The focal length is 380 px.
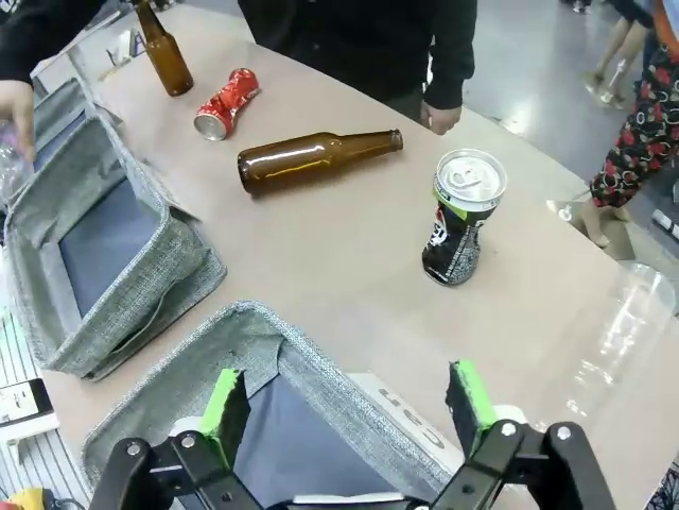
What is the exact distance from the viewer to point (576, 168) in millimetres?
1466

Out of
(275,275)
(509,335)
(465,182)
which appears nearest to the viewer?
(465,182)

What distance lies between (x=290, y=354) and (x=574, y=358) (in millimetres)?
271

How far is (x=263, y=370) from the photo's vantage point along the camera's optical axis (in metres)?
0.336

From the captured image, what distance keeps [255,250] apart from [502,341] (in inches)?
10.82

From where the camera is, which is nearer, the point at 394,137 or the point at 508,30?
the point at 394,137

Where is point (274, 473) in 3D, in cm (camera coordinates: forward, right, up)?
(29.6, -5.7, -18.2)

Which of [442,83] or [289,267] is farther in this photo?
[442,83]

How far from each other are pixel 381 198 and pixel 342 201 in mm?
45

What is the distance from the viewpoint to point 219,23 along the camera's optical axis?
2.613m

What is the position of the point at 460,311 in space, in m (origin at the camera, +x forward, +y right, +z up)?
(0.352, 0.116, -0.046)

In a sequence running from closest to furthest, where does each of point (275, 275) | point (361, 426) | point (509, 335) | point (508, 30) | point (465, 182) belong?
point (465, 182), point (361, 426), point (509, 335), point (275, 275), point (508, 30)

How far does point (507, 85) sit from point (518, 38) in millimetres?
624

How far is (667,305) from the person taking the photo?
1.034ft

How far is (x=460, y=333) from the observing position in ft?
1.121

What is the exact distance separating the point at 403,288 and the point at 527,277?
13.0 centimetres

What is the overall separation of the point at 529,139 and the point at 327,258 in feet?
5.271

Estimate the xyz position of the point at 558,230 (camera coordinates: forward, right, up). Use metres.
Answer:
(0.379, 0.245, 0.038)

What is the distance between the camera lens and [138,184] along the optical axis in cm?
34.9

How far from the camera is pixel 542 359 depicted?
317mm

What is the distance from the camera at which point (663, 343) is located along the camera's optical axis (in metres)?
0.297

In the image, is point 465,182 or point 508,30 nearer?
point 465,182

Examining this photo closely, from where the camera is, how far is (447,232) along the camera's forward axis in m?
0.315
